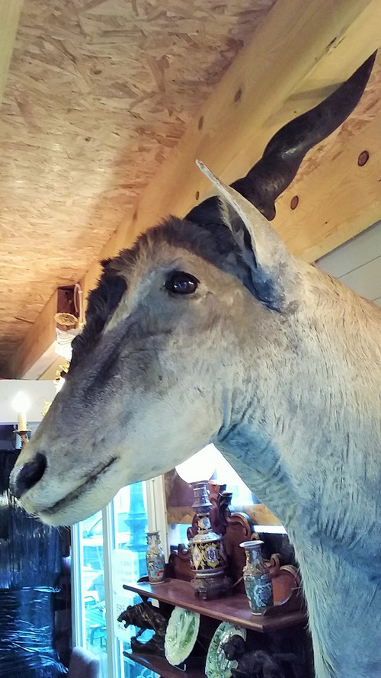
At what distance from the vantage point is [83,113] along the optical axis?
127 centimetres

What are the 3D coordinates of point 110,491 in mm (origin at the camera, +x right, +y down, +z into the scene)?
(-96, 182, 627)

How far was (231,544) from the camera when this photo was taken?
5.15 ft

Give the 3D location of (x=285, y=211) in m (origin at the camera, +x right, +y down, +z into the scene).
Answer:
(0.25, -0.33, 1.38)

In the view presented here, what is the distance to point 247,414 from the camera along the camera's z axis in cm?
66

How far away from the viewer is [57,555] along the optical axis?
3943 millimetres

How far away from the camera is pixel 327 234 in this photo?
121 centimetres

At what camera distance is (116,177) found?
1578mm

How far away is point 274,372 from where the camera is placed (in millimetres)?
664

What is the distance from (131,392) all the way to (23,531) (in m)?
3.70

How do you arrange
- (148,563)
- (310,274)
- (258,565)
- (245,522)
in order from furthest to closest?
(148,563), (245,522), (258,565), (310,274)

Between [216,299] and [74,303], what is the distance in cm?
200

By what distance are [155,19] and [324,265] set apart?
25.1 inches

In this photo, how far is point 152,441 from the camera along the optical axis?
0.63 m

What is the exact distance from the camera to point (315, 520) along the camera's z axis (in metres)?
0.66

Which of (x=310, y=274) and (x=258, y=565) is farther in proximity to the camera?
(x=258, y=565)

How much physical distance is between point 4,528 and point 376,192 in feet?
12.1

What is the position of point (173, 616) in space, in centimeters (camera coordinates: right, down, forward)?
(-6, 90, 170)

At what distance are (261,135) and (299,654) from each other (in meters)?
1.12

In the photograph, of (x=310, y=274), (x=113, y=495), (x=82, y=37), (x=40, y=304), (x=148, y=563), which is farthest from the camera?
(x=40, y=304)

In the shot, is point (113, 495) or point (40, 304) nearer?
point (113, 495)

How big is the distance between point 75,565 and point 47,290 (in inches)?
95.5

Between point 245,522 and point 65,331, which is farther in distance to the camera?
point 65,331
